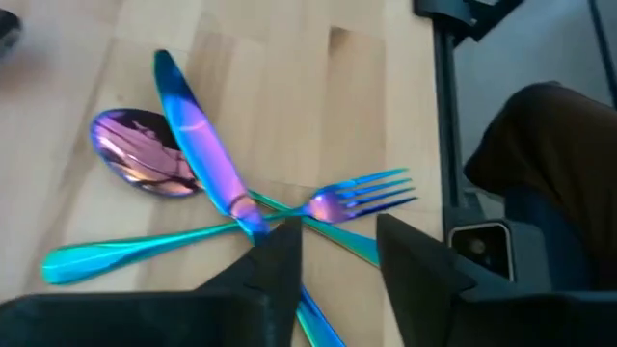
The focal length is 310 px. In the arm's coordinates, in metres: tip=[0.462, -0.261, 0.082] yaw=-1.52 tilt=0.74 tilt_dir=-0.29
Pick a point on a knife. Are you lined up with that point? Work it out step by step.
Knife: at (205, 145)
Spot straight below the gripper: (288, 254)
Gap right in the picture ≈ -0.052 m
Gap up in the picture ≈ 0.057 m
Picture right, in the arm's axes = (cos(yaw), sin(yaw)) = (cos(-1.52), sin(-1.52)) = (0.051, -0.999)
Picture up, in the arm's axes = (-sin(yaw), cos(yaw)) = (0.999, 0.051)
Move = gap right × picture right + gap up × picture up = -0.052 × (0.051, -0.999) + 0.057 × (0.999, 0.051) = (0.054, 0.055) m
Goal = tip + move = (0.462, -0.261) + (0.054, 0.055) = (0.516, -0.206) m
Length of the move = √(0.054² + 0.055²) = 0.077 m
Lined up (within 0.02 m)? 0.077 ≥ 0.02, so no
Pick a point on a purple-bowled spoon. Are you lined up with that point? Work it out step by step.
Purple-bowled spoon: at (145, 165)
Spot straight below the gripper: (288, 254)
Gap right in the picture ≈ -0.083 m
Gap up in the picture ≈ 0.042 m
Picture right, in the arm's axes = (cos(yaw), sin(yaw)) = (cos(-1.52), sin(-1.52)) = (0.051, -0.999)
Picture up, in the arm's axes = (-sin(yaw), cos(yaw)) = (0.999, 0.051)
Move = gap right × picture right + gap up × picture up = -0.083 × (0.051, -0.999) + 0.042 × (0.999, 0.051) = (0.038, 0.085) m
Goal = tip + move = (0.462, -0.261) + (0.038, 0.085) = (0.500, -0.176) m
Length of the move = √(0.038² + 0.085²) = 0.093 m
Lined up (within 0.02 m)? 0.093 ≥ 0.02, so no
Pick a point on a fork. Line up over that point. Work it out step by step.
Fork: at (362, 191)
Spot straight below the gripper: (288, 254)
Gap right in the picture ≈ 0.048 m
Gap up in the picture ≈ 0.042 m
Picture right, in the arm's axes = (cos(yaw), sin(yaw)) = (cos(-1.52), sin(-1.52)) = (0.051, -0.999)
Picture up, in the arm's axes = (-sin(yaw), cos(yaw)) = (0.999, 0.051)
Move = gap right × picture right + gap up × picture up = 0.048 × (0.051, -0.999) + 0.042 × (0.999, 0.051) = (0.044, -0.046) m
Goal = tip + move = (0.462, -0.261) + (0.044, -0.046) = (0.506, -0.307) m
Length of the move = √(0.044² + (-0.046)²) = 0.064 m
Lined up already (within 0.02 m)? 0.064 ≥ 0.02, so no
